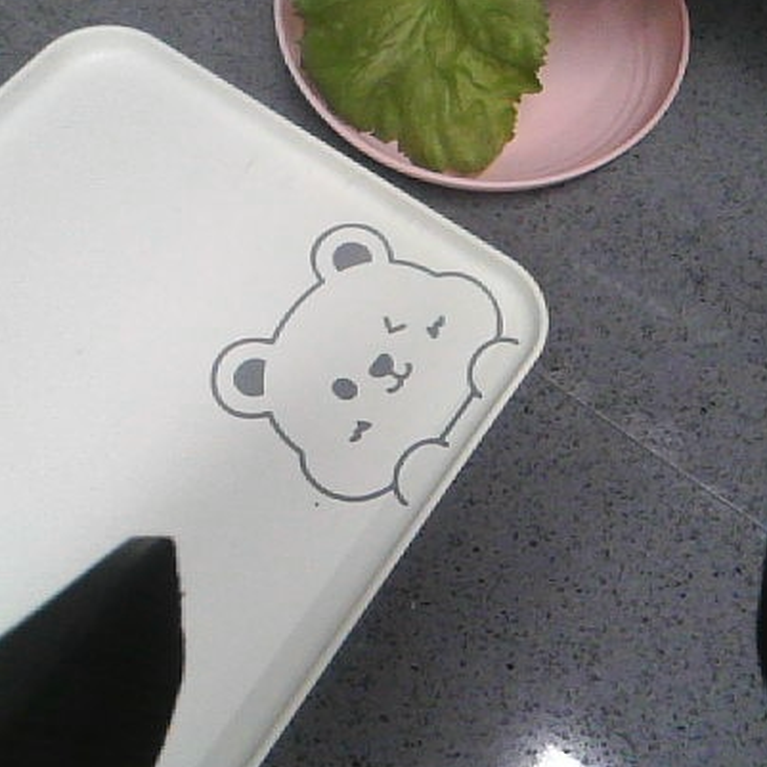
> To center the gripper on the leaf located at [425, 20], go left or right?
Left.
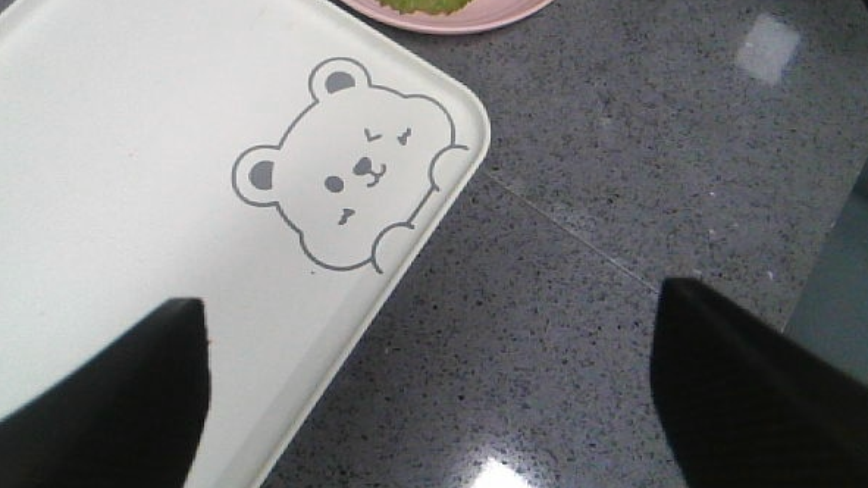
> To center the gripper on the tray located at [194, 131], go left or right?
Left.
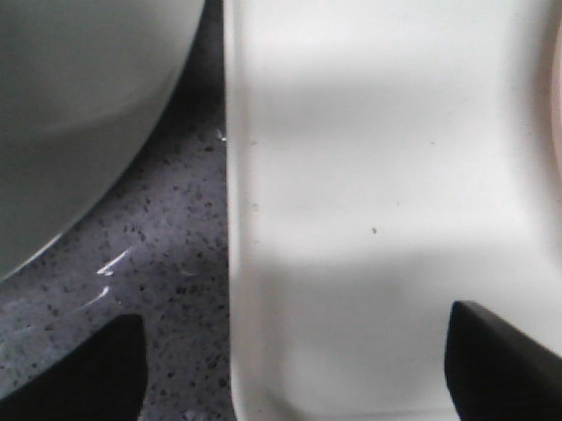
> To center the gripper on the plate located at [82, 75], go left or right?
Left.
